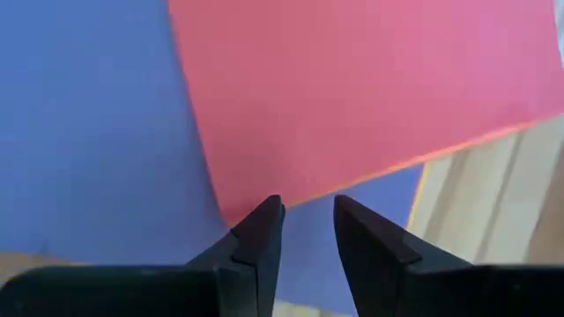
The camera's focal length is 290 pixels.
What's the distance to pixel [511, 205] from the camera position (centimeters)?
It's 17.8cm away.
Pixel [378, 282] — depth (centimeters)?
Around 6.9cm.
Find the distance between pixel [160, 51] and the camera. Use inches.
About 3.9in.
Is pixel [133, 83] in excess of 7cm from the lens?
Yes.
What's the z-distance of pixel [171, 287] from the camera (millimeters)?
About 35mm.
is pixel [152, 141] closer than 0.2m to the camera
Yes.
